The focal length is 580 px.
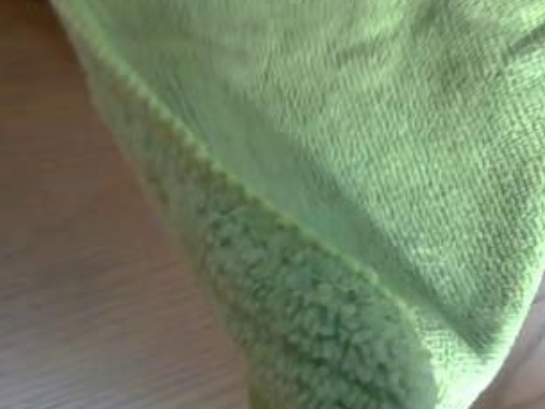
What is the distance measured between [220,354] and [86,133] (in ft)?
0.328

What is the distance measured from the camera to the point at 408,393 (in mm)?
75

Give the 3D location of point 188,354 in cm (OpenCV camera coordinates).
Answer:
(-3.2, 6.0, 23.8)

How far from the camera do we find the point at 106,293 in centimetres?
22.2

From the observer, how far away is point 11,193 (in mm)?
208

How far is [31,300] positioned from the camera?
212 mm

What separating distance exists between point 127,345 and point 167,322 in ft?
0.053

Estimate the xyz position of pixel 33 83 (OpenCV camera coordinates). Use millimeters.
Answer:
(-77, -40, 209)

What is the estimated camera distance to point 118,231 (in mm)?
223

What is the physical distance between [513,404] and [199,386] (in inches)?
7.99

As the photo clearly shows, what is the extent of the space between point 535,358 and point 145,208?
0.833 feet

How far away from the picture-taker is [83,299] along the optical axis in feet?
0.718

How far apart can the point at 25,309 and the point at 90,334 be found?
0.075 ft

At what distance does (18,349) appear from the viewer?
0.691 feet

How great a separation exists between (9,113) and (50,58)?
0.075ft

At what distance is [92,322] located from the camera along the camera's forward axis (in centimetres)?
22.0

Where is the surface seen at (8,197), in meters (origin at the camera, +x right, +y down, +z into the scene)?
(-0.085, -0.002, 0.207)

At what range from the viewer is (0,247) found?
0.680 ft
